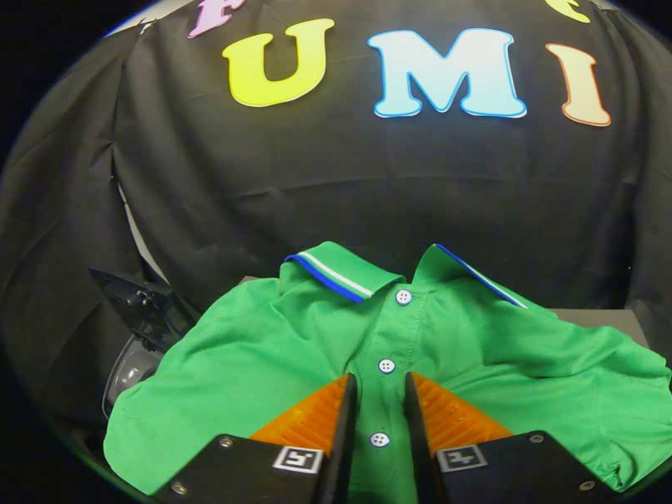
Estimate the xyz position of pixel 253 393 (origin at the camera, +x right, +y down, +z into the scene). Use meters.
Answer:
(-0.054, 0.094, 0.136)

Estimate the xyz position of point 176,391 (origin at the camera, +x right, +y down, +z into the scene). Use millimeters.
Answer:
(-116, 103, 138)

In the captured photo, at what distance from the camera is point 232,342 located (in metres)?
0.177

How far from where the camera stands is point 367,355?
0.474 ft

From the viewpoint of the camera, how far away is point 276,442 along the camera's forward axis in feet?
0.236

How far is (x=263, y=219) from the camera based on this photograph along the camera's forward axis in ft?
2.507

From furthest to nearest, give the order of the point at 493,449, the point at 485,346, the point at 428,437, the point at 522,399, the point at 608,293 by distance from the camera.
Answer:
the point at 608,293
the point at 485,346
the point at 522,399
the point at 428,437
the point at 493,449

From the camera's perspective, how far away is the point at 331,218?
0.730 metres

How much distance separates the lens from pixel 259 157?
26.72 inches

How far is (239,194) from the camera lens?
0.735 metres

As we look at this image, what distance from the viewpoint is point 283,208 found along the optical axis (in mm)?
739

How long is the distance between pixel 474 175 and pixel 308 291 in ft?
1.851

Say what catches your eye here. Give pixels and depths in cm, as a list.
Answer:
- black cloth wall [379, 183]: 65.3 cm
- green polo shirt [263, 357]: 16.0 cm

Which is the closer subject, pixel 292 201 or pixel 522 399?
pixel 522 399

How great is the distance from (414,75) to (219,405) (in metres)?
0.717

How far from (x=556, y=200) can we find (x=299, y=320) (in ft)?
2.241

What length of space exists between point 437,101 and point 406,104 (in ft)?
0.237

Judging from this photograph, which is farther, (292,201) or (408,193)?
(292,201)
